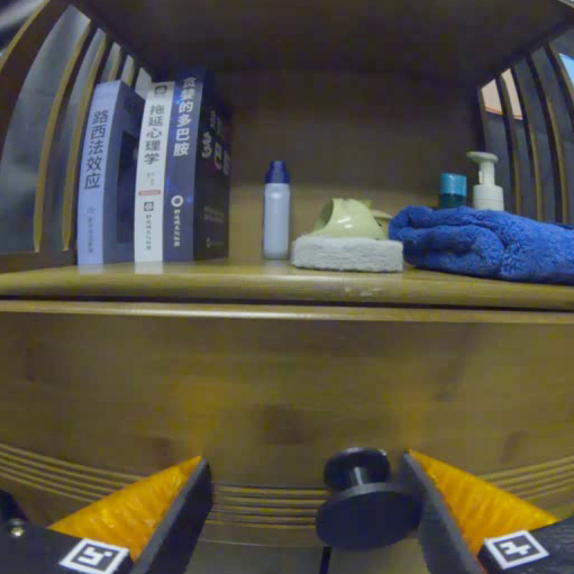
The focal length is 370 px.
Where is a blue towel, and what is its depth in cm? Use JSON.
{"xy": [462, 240], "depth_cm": 23.4}
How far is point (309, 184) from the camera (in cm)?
50.1
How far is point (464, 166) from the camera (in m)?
0.49
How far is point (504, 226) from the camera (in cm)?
20.5
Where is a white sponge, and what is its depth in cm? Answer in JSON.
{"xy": [318, 252], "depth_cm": 22.2}
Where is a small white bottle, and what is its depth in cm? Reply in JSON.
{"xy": [278, 181], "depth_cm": 40.8}
